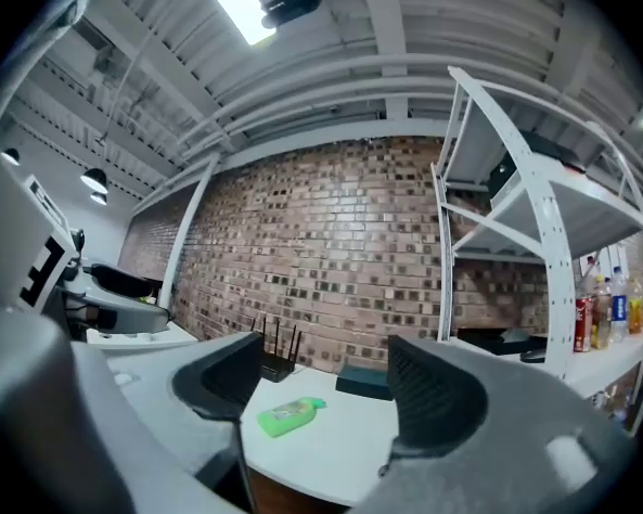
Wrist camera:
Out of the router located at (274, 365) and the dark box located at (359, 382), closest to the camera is the dark box.
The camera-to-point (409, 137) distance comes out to 980 millimetres.
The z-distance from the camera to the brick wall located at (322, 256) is 942 millimetres.
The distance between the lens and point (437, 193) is 761 millimetres.
